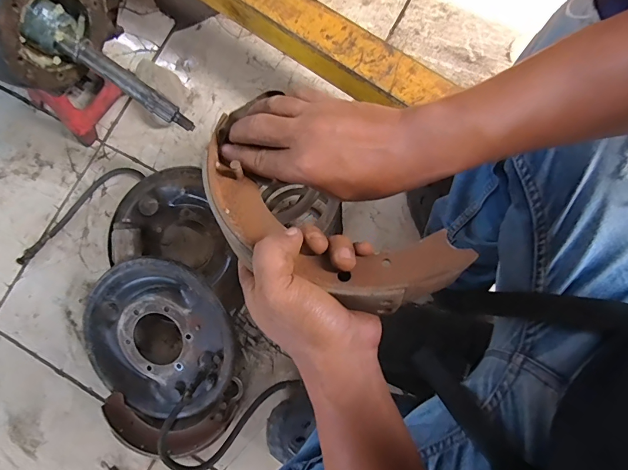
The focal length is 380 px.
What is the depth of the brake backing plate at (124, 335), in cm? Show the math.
Edges: (161, 259), (161, 419)
Real size across the line of sight ≈ 26.9 cm
Size in pixels = 419 - 259 = 160 px
Depth = focal length × real size / size in pixels = 380 × 26.9 / 160 = 63.9 cm
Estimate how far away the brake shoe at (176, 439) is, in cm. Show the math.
Edges: (101, 410), (231, 419)
Real size across the line of sight ≈ 22.7 cm
Size in pixels = √((231 - 101)² + (419 - 410)²) = 130 px
Depth = focal length × real size / size in pixels = 380 × 22.7 / 130 = 66.4 cm
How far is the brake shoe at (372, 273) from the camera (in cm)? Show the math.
Edges: (206, 149), (454, 280)
Real size across the line of sight ≈ 20.1 cm
Size in pixels = √((454 - 206)² + (280 - 149)²) = 280 px
Depth = focal length × real size / size in pixels = 380 × 20.1 / 280 = 27.3 cm
